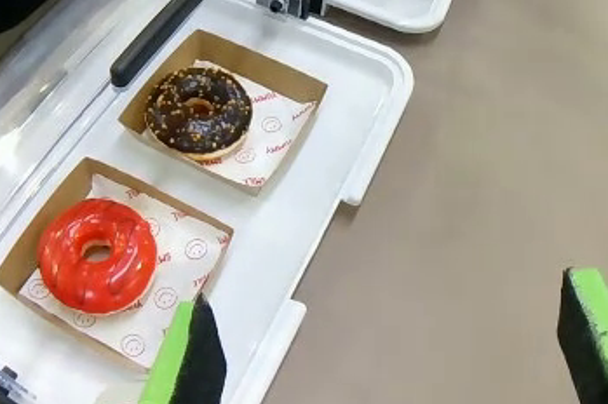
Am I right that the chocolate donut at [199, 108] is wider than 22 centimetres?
no
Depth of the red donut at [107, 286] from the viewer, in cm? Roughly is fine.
The depth is 42 centimetres.
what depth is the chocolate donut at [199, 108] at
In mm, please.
Close to 536 millimetres.
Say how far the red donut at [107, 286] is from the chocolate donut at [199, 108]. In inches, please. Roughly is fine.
Best guess: 7 inches.
